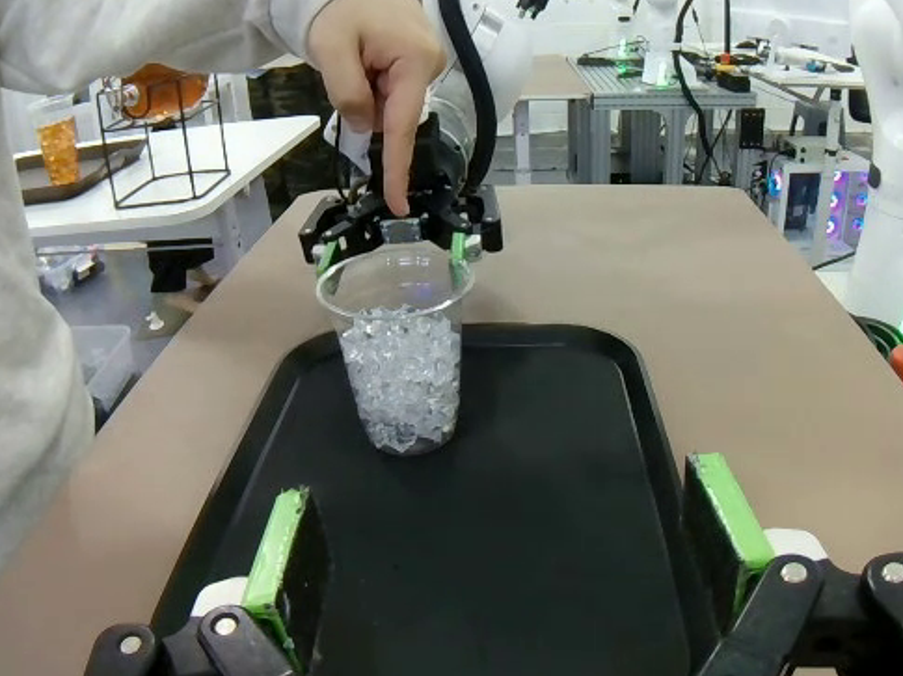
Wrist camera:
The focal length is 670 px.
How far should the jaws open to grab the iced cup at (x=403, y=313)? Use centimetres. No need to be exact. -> about 7 cm
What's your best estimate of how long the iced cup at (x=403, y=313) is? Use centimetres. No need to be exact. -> about 13 cm
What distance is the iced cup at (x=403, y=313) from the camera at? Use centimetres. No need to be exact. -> about 36 cm
